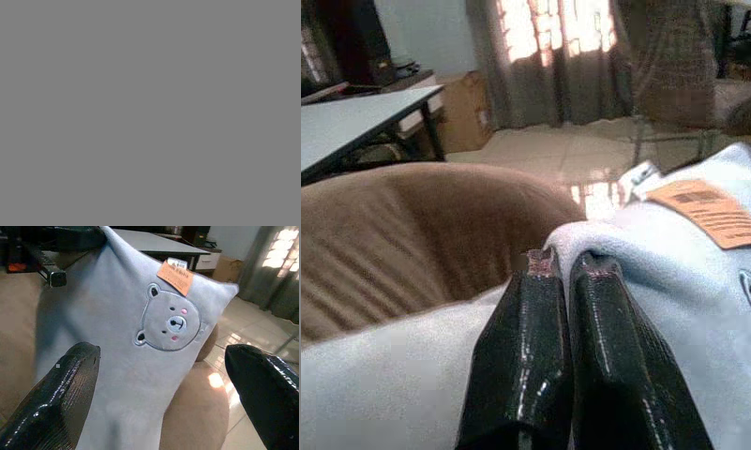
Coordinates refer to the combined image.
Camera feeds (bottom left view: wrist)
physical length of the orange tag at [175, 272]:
4.3 cm
